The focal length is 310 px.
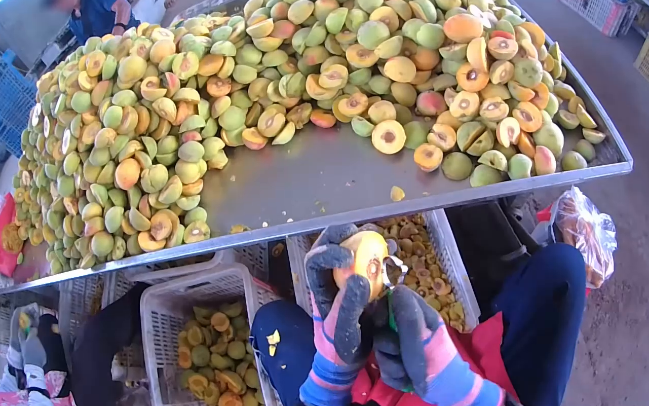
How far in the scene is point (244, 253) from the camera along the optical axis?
2.761ft

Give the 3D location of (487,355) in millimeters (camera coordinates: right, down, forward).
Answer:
(264, 249, 416)

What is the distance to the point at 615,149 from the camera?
1.495 feet

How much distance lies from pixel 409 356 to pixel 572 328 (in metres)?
0.300

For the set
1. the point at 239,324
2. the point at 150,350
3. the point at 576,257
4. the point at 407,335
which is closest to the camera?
the point at 407,335

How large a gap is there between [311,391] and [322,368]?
0.034 m

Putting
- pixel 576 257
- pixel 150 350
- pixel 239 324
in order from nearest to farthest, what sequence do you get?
pixel 576 257
pixel 150 350
pixel 239 324

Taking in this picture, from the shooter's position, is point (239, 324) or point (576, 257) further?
point (239, 324)

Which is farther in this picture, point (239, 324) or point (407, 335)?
point (239, 324)

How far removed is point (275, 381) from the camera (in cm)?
49.4

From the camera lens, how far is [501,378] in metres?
0.350

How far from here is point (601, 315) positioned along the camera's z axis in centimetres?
66.0

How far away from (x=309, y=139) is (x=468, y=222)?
45.8 centimetres

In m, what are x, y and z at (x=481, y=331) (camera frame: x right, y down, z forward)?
(0.281, 0.231, 0.477)

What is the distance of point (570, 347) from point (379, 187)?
431mm

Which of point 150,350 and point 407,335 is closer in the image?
point 407,335

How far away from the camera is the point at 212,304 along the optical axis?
92.2cm

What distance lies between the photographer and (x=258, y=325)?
552 millimetres

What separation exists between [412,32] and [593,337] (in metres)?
1.034

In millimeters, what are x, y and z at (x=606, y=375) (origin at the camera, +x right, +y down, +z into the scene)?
(885, 540, 564)

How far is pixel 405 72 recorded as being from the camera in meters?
0.551

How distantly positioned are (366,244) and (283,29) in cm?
56.5

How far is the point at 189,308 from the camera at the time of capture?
0.870 metres
